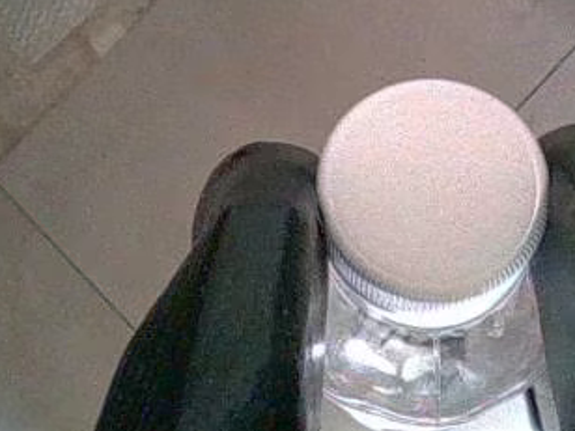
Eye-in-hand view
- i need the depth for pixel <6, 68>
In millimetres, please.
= 785
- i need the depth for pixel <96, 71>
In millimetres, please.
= 759
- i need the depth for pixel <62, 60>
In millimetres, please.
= 767
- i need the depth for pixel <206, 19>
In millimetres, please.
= 722
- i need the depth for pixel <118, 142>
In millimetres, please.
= 759
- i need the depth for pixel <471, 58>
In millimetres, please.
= 647
